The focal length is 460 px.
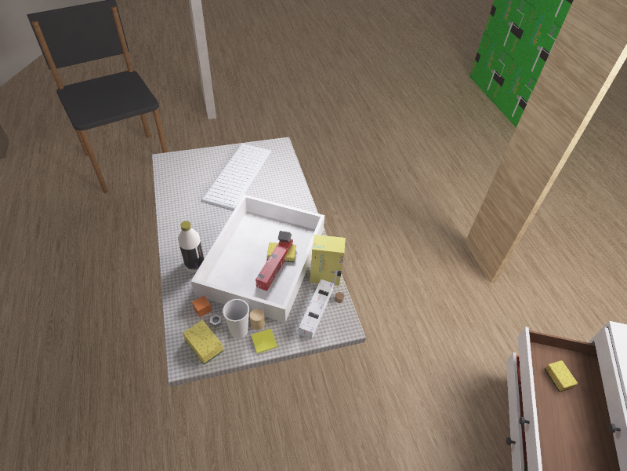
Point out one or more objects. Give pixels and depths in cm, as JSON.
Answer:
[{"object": "sponge", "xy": [203, 342], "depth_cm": 129.8}, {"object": "keyboard", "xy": [237, 177], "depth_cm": 179.2}, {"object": "tile", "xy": [264, 341], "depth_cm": 134.8}, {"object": "box", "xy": [316, 309], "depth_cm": 138.9}]

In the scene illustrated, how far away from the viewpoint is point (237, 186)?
1.758 meters

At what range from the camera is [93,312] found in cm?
214.0

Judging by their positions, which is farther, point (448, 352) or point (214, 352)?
point (448, 352)

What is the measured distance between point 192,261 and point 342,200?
138.7 cm

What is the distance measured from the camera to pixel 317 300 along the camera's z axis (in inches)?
55.55

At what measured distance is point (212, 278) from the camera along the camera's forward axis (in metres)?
1.490

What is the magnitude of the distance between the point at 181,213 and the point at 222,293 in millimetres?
438

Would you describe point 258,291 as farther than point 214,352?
Yes

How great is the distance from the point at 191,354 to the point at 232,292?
207 mm

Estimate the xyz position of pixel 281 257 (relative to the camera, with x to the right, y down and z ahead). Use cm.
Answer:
(-10.3, 7.0, 150.5)

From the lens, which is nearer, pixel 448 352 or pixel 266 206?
pixel 266 206

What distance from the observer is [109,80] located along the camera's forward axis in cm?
259.2

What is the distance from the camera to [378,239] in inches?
99.29

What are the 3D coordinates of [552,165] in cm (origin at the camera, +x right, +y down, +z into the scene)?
(92.8, -27.3, 180.5)

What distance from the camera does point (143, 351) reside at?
2.026 m

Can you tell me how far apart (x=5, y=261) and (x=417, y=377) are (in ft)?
6.764

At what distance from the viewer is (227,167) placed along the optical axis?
1826mm
